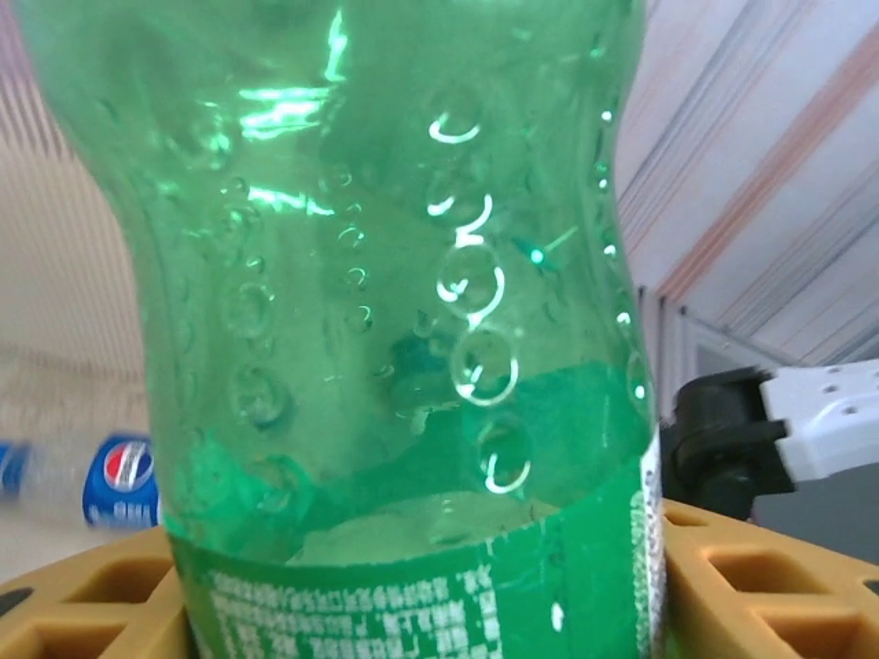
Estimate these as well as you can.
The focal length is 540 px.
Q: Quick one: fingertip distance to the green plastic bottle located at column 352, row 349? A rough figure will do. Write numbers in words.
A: five centimetres
